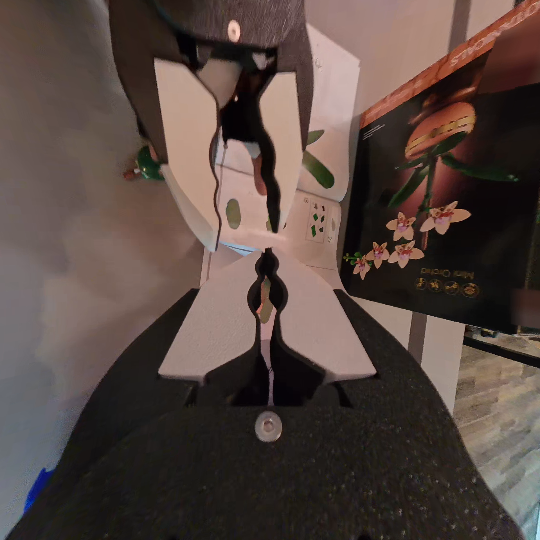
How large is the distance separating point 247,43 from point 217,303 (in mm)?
122

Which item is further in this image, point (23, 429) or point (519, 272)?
point (23, 429)

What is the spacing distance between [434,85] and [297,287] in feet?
0.952

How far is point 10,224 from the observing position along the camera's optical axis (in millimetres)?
181

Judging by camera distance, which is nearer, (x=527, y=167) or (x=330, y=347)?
(x=330, y=347)

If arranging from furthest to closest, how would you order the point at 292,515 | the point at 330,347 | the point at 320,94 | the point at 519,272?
the point at 320,94, the point at 519,272, the point at 330,347, the point at 292,515

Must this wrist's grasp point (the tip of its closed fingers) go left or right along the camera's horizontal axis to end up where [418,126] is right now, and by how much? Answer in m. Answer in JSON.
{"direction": "right", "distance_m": 0.163}

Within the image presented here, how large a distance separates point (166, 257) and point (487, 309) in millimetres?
287

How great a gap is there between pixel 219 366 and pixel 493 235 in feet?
0.755

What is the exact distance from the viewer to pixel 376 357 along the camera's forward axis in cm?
6.8

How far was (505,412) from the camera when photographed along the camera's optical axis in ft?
7.552

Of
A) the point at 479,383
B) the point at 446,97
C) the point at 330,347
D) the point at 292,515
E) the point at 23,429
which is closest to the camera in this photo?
the point at 292,515

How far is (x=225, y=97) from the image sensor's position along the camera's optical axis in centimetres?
13.7

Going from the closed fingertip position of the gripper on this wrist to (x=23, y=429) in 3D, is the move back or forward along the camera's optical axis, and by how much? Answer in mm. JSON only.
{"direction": "forward", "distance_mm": 52}

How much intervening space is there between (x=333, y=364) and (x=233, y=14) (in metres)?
0.150

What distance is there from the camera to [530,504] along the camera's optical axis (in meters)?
2.812

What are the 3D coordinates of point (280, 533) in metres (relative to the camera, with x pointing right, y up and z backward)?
(0.002, -0.043, -0.037)

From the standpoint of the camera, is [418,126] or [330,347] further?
[418,126]

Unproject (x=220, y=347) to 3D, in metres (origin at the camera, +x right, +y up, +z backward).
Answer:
(-0.015, -0.024, -0.071)

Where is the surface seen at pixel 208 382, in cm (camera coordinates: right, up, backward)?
(-1.7, -3.1, -6.3)

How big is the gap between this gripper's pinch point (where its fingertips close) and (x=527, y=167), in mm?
202

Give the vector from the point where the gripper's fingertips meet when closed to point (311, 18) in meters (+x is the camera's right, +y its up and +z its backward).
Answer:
(0.052, 0.300, -0.136)

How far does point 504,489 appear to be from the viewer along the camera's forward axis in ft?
7.990

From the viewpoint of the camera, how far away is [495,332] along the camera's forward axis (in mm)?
1883

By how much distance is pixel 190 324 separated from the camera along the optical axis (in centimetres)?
7.8

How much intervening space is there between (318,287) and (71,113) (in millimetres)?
253

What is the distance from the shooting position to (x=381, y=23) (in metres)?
0.326
